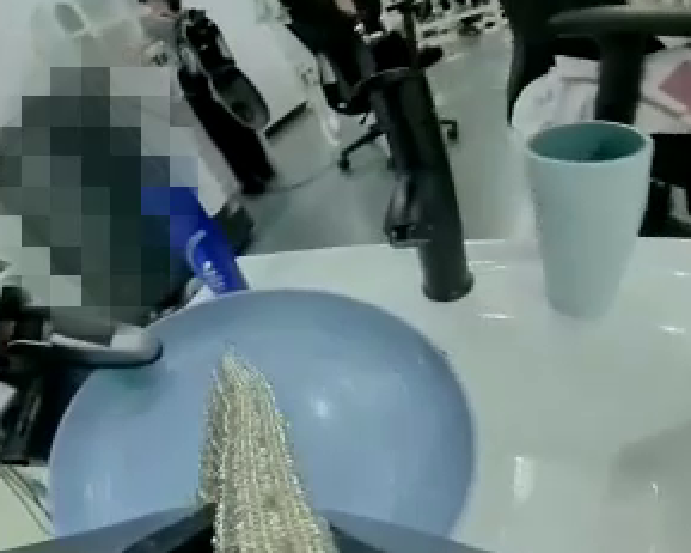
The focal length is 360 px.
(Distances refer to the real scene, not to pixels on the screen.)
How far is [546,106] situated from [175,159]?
1330mm

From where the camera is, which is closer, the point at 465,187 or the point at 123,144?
the point at 123,144

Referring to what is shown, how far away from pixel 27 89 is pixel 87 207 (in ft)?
5.065

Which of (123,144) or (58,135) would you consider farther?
(123,144)

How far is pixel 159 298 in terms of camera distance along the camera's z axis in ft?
4.313

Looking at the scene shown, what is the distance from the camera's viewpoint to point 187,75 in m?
1.817

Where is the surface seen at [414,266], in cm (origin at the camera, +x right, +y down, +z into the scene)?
(6.9, -1.0, 37.0)

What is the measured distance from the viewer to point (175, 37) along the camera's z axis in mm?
1735

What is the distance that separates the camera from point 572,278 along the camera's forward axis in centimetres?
24.9

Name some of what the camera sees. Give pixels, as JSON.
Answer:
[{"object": "plate", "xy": [333, 405]}]

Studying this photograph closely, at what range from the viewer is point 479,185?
1460 millimetres

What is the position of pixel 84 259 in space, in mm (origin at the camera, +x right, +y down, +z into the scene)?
(-1035, -99, 1215)

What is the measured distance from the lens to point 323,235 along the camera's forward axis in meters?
1.595

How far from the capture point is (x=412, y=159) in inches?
10.21

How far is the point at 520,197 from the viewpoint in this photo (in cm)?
131.0

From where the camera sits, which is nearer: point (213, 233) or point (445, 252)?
point (445, 252)

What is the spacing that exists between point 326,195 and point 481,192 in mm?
796

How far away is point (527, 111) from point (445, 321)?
1.519ft
